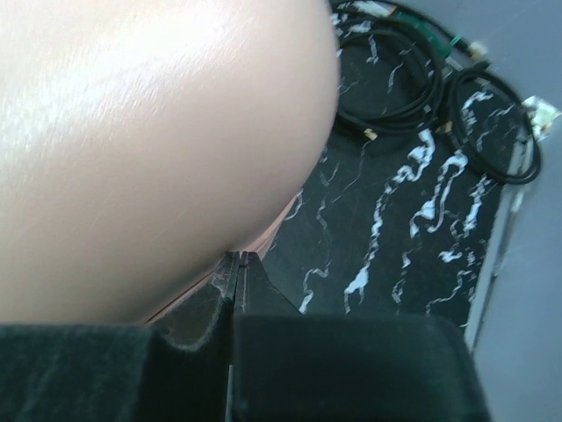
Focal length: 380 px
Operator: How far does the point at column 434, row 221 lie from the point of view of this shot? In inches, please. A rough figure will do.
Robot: 15in
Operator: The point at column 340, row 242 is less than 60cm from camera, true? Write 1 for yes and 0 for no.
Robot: 1
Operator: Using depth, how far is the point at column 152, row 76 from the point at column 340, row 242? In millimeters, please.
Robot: 277mm
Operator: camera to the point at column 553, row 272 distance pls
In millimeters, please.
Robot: 371mm
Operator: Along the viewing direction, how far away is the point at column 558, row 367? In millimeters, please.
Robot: 318mm
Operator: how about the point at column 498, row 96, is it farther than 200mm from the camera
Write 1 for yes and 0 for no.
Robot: 1
